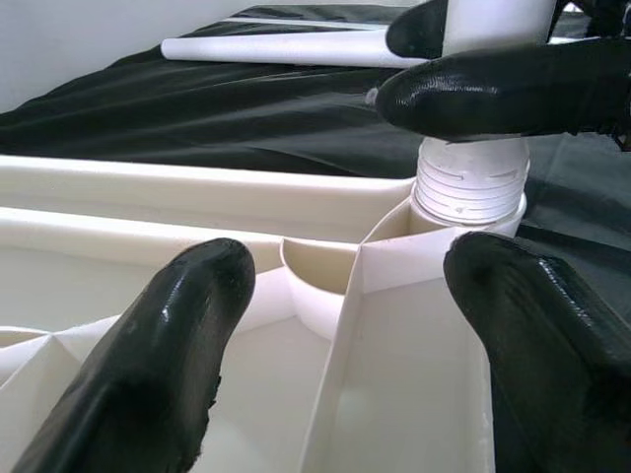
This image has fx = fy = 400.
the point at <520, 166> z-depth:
16.0 centimetres
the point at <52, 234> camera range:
21.9 centimetres
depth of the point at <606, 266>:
21.7 centimetres
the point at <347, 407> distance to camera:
14.7 centimetres
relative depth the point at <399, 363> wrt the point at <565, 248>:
-7.3 centimetres
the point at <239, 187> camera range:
21.8 centimetres
